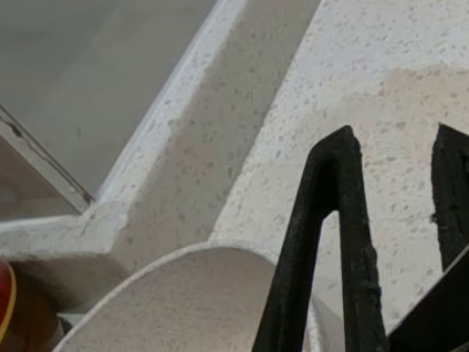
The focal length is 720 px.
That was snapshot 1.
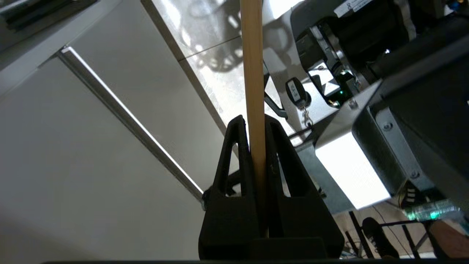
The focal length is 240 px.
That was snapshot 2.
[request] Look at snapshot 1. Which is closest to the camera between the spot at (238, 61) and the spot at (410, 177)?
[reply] the spot at (410, 177)
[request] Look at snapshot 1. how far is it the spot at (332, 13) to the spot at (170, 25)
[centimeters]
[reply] 10.3 cm
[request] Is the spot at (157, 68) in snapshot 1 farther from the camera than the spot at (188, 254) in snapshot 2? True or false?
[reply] false
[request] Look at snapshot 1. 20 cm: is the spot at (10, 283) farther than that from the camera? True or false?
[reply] true
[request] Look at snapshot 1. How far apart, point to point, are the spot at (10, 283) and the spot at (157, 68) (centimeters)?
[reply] 11.3 cm
